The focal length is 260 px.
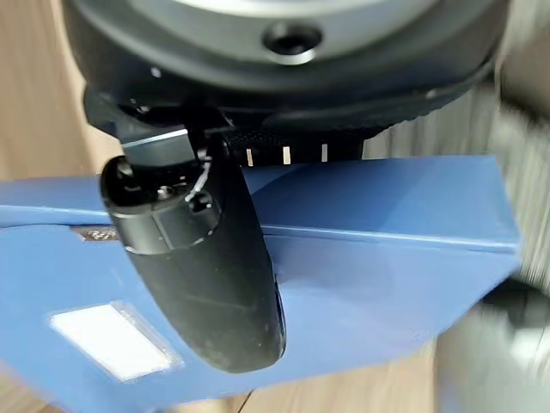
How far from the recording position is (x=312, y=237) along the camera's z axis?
0.087 metres

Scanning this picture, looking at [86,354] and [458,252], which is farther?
[86,354]

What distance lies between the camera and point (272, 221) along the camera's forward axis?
0.088 m

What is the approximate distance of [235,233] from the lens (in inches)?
2.52

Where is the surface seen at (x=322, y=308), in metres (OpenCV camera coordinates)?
(0.022, 0.041, 0.116)

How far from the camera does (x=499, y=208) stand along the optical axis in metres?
0.089

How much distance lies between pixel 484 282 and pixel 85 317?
0.597 ft

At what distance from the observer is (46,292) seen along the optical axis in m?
0.123

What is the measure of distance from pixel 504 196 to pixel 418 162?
0.105 ft

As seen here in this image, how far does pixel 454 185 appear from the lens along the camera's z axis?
10.0 cm

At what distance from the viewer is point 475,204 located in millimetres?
92

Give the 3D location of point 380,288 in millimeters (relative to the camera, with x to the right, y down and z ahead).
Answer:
(42, 29, 103)

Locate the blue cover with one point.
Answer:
(387,241)

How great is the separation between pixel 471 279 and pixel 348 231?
1.98 inches

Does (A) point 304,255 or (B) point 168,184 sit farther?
(A) point 304,255

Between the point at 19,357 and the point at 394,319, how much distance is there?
0.230 meters

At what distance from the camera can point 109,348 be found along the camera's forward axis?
6.20 inches
